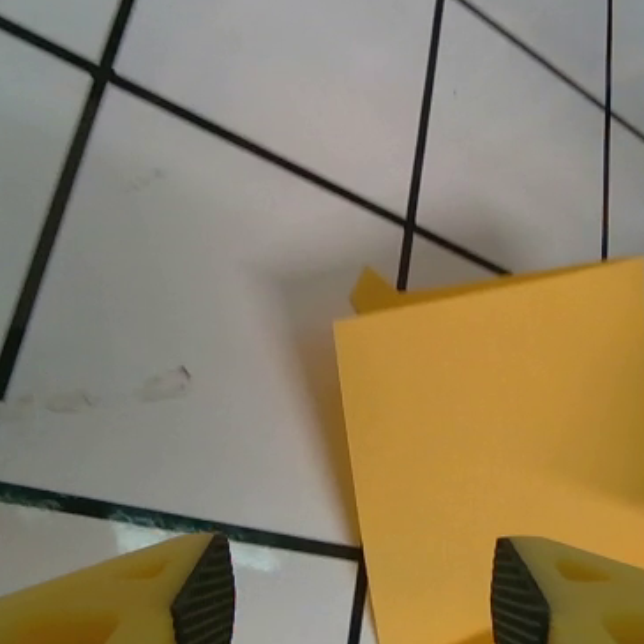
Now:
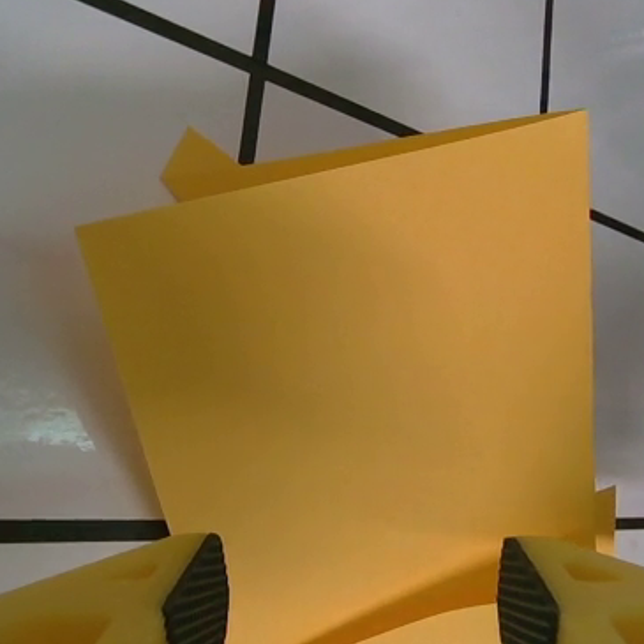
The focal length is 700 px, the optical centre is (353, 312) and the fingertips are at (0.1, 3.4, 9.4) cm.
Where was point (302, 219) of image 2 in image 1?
[440, 331]
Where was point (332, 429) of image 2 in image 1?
[472, 478]
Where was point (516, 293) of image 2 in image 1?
[602, 389]
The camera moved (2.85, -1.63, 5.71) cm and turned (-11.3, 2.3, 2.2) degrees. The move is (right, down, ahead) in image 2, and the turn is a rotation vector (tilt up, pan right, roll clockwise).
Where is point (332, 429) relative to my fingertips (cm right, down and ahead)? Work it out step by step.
Match in image 1: (472, 478)
Lens distortion: small
Without the rotation = (472, 478) rotated by (11.3, -2.3, -2.2) degrees = (444, 332)
Parallax in x = 444 - 332 = 112 px
Pixels from centre = 444 - 353 = 91 px
Depth = (focal length × move right - pixels from centre × move ahead) / parallax = (700 × 2.85 - 91 × 5.71) / 112 = (1995 - 519.61) / 112 = 1475.39 / 112 = 13.2 cm
Right of the camera = (x - centre x) × depth / focal length = (332 - 353) × 13.2 / 700 = -0.4 cm
Down from the camera = (y - centre y) × depth / focal length = (429 - 312) × 13.2 / 700 = 2.2 cm
From the fingertips = (right, down, depth) - fingertips = (-0.4, 2.2, 13.2) - (0.1, 3.4, 9.4) = (-0.5, -1.2, 3.8) cm
Between the fingers? no
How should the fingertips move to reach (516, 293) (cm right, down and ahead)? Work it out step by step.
Match in image 1: (602, 389)
Lens distortion: small
Without the rotation = (602, 389) rotated by (11.3, -2.3, -2.2) degrees = (571, 241)
Parallax in x = 571 - 516 = 55 px
Pixels from centre = 571 - 353 = 218 px
Depth = (focal length × move right - pixels from centre × move ahead) / parallax = (700 × 2.85 - 218 × 5.71) / 55 = (1995 - 1244.78) / 55 = 750.22 / 55 = 13.6 cm
Right of the camera = (x - centre x) × depth / focal length = (516 - 353) × 13.6 / 700 = 3.2 cm
Down from the camera = (y - centre y) × depth / focal length = (293 - 312) × 13.6 / 700 = -0.4 cm
From the fingertips = (right, down, depth) - fingertips = (3.2, -0.4, 13.6) - (0.1, 3.4, 9.4) = (3.1, -3.8, 4.2) cm
Between the fingers? no
